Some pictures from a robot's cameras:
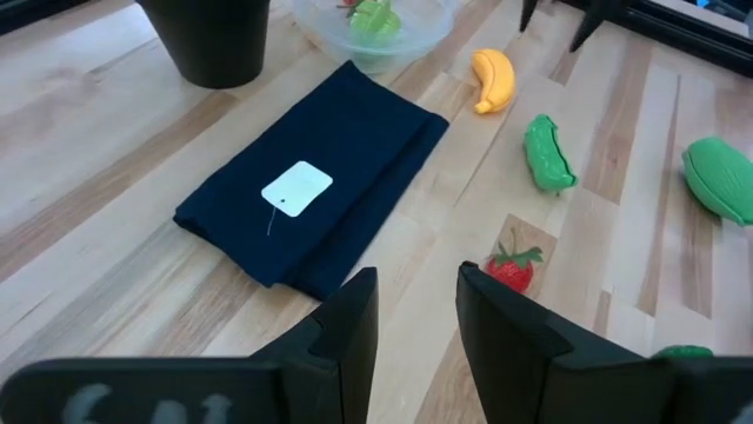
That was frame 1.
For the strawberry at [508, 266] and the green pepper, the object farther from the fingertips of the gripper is the green pepper.
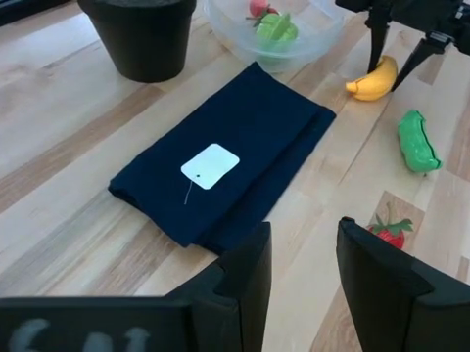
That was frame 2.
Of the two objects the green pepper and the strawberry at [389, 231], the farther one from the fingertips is the green pepper.
